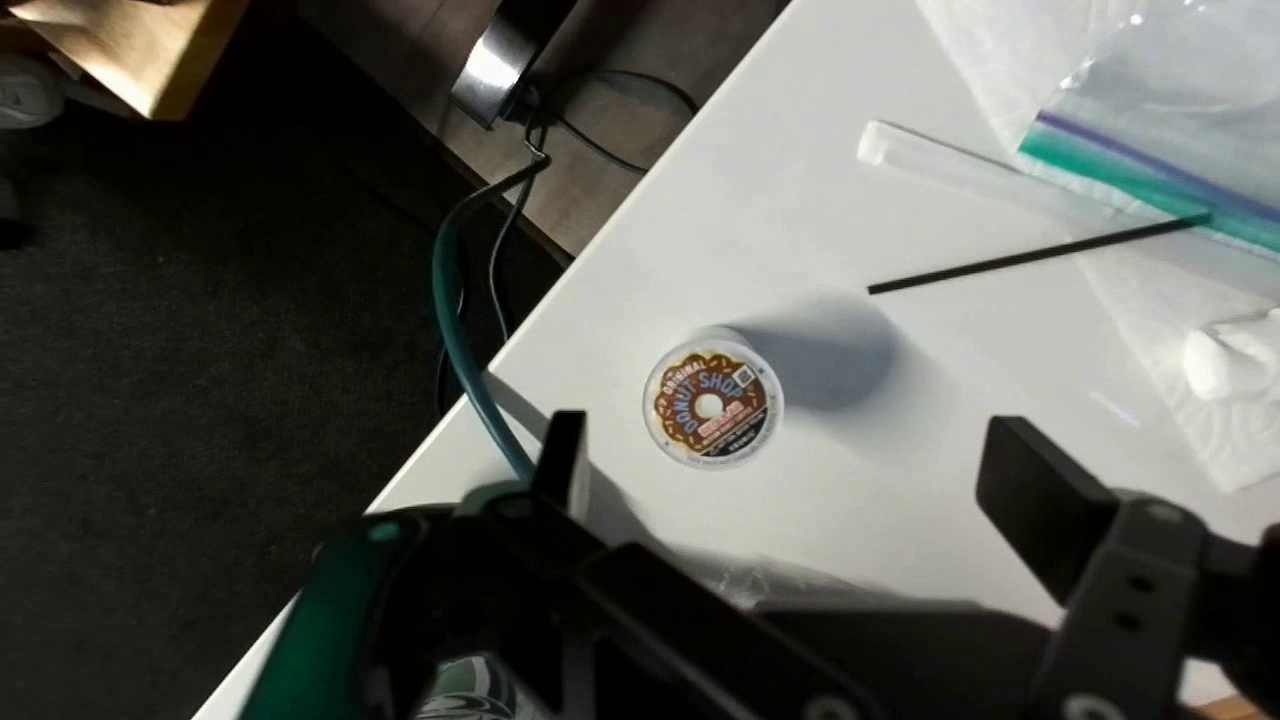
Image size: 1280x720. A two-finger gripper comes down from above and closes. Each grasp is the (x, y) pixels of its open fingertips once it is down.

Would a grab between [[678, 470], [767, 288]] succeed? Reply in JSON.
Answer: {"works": true}

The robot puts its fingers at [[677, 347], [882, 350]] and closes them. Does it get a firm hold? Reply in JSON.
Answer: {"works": false, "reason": "finger_hits_object"}

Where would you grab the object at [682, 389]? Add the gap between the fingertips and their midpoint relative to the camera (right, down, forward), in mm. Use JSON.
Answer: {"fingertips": [[625, 371], [808, 392]], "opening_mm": 71, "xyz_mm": [27, 7, 283]}

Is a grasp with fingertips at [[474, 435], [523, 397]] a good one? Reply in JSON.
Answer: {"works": true}

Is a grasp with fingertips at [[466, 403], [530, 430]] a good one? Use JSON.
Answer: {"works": false, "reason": "too_narrow"}

